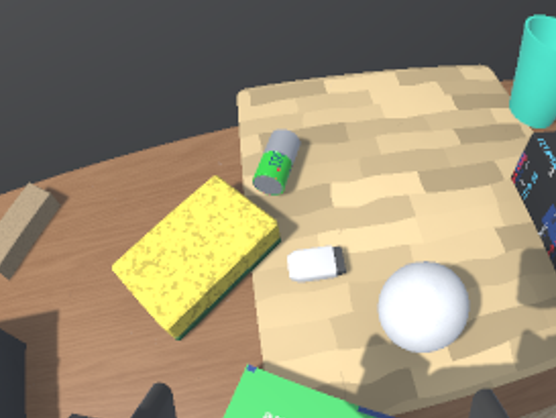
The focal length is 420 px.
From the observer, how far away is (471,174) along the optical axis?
32.9cm

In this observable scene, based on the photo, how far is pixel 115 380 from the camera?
265 millimetres

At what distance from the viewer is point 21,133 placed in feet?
2.392

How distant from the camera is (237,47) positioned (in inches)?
27.67

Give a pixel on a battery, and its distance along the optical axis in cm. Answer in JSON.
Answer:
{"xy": [275, 162], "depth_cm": 32.4}

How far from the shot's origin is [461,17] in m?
0.712

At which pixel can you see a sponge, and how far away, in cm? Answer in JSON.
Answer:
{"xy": [198, 255], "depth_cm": 28.2}

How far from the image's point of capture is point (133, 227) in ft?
1.107

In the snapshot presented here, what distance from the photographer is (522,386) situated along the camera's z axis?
227 millimetres

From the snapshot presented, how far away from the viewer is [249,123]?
1.278ft

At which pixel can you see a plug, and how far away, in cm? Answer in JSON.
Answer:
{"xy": [316, 264], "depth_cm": 28.8}

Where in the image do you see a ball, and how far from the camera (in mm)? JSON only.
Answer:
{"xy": [424, 306], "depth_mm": 215}
